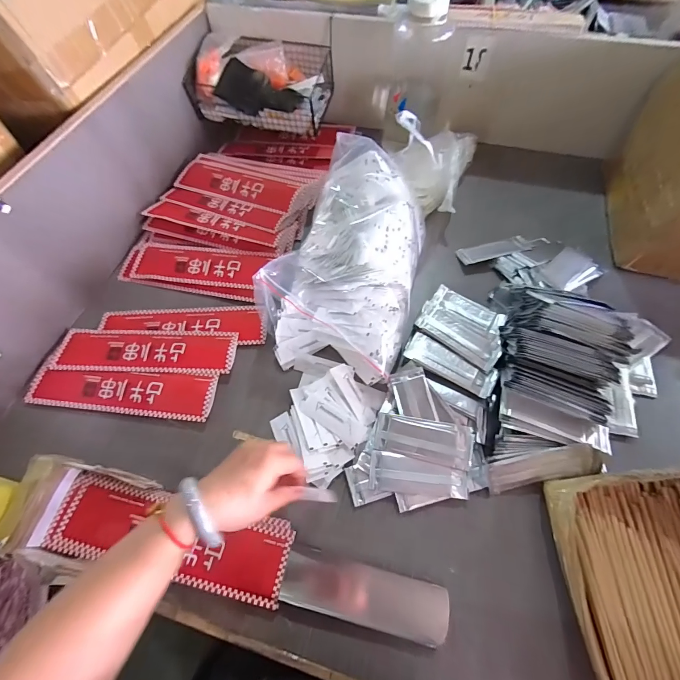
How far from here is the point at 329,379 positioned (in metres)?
0.49

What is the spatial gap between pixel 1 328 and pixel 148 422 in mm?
229

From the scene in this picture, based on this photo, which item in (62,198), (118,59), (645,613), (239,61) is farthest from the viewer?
(239,61)

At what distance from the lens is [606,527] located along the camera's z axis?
388mm

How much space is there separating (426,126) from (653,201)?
43.8 cm

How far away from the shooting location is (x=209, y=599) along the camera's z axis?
403 millimetres

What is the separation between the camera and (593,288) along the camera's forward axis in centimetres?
60.1

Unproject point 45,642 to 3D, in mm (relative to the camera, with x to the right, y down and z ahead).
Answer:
(-213, 219, 249)

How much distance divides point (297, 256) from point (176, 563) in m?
0.40

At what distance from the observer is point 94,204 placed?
0.56 meters

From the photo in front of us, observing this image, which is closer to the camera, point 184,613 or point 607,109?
point 184,613

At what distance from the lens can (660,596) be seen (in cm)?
35.3

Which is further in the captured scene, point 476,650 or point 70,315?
point 70,315

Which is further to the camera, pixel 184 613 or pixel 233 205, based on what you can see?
pixel 233 205

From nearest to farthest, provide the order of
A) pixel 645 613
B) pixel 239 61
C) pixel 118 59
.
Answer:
1. pixel 645 613
2. pixel 118 59
3. pixel 239 61

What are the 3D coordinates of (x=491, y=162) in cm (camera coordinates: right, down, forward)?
(34.5, -40.4, 77.9)

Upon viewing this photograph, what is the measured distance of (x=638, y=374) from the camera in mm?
504

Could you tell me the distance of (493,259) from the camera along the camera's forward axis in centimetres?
60.5

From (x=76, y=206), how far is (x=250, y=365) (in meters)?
0.36

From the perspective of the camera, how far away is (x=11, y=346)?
484 mm

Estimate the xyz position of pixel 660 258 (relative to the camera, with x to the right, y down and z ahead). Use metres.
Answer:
(0.517, -0.131, 0.554)

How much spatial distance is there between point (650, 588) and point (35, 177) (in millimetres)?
889

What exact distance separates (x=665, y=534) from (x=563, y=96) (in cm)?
77.9
